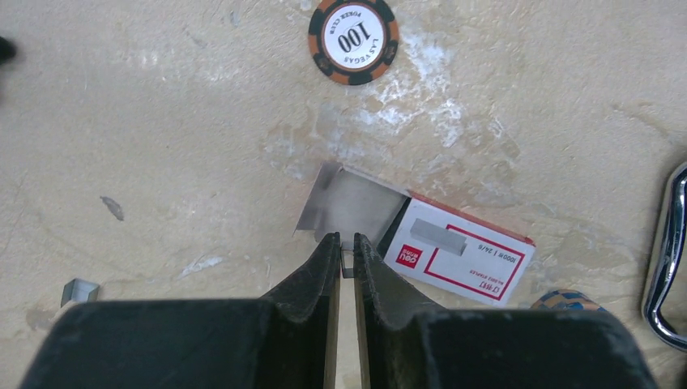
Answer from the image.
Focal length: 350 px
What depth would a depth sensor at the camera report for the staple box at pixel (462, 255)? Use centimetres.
16.8
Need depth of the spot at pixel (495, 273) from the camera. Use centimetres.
17.1
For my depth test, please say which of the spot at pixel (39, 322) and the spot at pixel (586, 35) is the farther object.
spot at pixel (39, 322)
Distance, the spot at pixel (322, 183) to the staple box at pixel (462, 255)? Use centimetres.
7.6
